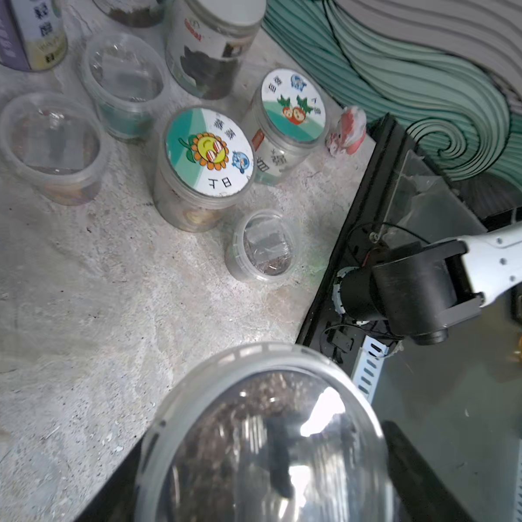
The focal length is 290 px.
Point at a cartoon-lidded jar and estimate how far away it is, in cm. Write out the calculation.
Position in the image: (205, 158)
Edge pixels: (158, 162), (251, 178)
Apparent size = sqrt((251 - 158)^2 + (178 - 162)^2) = 94 px
Physical size: about 7.7 cm
Distance = focal length * physical size / apparent size = 290 * 7.7 / 94 = 23.8 cm
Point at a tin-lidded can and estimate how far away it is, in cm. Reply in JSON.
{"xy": [16, 29], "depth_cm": 23.5}
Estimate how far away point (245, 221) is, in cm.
27.3
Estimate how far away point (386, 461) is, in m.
0.082
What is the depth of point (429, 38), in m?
0.393
